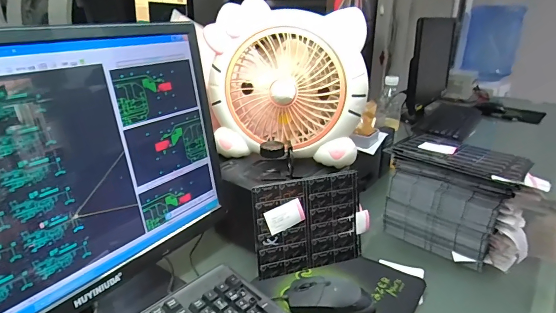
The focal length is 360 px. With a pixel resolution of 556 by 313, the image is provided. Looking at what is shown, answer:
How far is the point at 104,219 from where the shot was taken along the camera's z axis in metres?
0.416

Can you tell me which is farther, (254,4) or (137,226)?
(254,4)

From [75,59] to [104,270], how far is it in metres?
0.238

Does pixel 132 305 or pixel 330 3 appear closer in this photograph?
pixel 132 305

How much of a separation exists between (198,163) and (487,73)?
2410 mm

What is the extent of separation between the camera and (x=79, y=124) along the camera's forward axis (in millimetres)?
386

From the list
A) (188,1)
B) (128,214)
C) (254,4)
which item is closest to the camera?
(128,214)

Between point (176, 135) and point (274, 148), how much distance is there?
5.93 inches

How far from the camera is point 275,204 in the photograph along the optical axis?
0.527m

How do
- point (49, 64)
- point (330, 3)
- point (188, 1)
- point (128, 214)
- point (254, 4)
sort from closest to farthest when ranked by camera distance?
point (49, 64), point (128, 214), point (254, 4), point (330, 3), point (188, 1)

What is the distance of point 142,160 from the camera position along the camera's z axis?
450mm

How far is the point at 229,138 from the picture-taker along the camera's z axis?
63.3 centimetres

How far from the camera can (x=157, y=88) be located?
0.459 metres

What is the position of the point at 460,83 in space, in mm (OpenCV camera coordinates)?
(910, -363, 1787)

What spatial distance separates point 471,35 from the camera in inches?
91.77

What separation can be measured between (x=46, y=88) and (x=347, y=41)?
407 mm

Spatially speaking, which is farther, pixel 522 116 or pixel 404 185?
pixel 522 116

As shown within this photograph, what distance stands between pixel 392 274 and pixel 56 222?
45.6 cm

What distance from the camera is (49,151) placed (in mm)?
363

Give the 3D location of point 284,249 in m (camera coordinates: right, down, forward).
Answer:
(0.010, 0.141, 0.544)

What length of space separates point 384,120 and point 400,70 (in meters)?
1.058

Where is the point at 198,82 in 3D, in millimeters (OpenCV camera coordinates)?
(-113, -104, 509)

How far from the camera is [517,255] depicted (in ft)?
1.863
